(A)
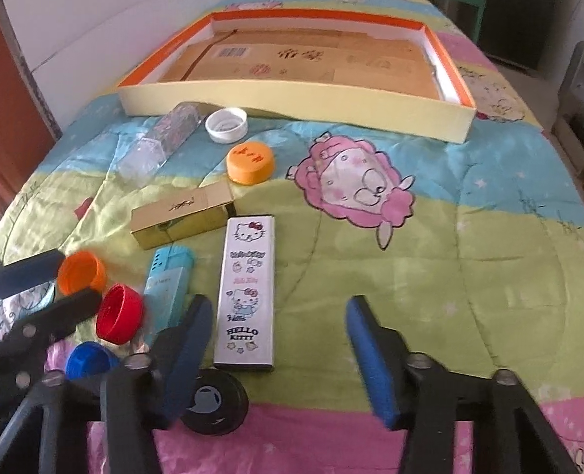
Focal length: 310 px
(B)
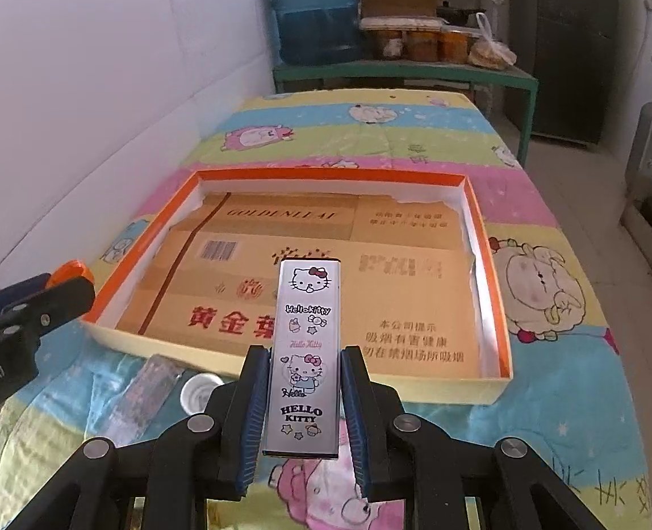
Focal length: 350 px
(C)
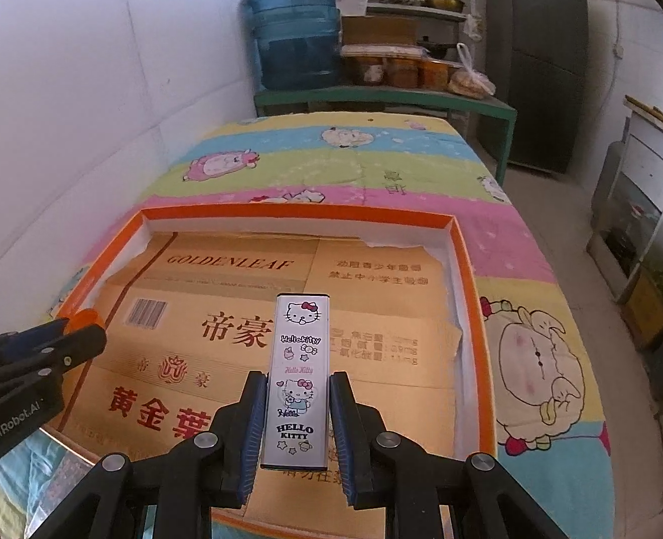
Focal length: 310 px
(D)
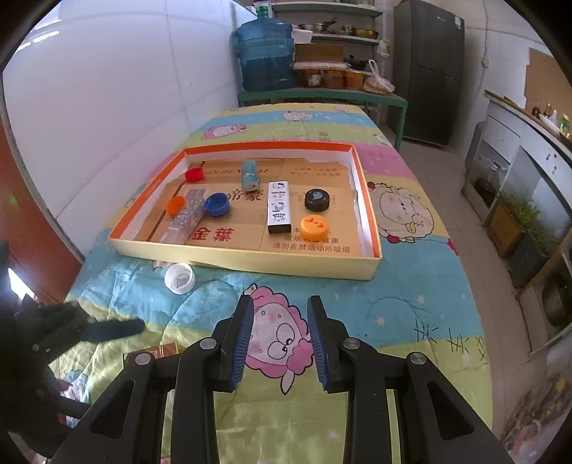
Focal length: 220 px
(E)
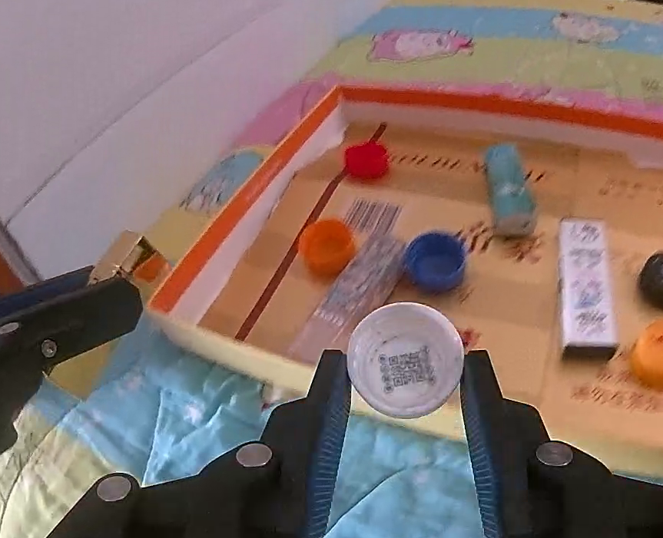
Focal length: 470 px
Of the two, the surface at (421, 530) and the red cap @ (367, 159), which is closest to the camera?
surface at (421, 530)
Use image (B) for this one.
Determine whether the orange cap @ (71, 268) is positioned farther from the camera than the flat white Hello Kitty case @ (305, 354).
yes
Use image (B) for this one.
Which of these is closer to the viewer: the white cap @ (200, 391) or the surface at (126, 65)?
white cap @ (200, 391)
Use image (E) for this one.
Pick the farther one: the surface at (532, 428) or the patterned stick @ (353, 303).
patterned stick @ (353, 303)
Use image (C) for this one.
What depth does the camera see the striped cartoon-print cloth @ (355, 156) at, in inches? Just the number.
16.2
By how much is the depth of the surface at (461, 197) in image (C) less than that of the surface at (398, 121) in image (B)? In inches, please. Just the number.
8.3
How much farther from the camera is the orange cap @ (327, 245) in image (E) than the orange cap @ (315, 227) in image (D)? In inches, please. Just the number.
1.4
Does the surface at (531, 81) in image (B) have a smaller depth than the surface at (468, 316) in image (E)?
no
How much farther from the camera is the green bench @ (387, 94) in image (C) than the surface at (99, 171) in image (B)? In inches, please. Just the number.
18.0
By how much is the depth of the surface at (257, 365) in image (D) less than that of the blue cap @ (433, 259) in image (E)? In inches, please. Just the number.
3.3
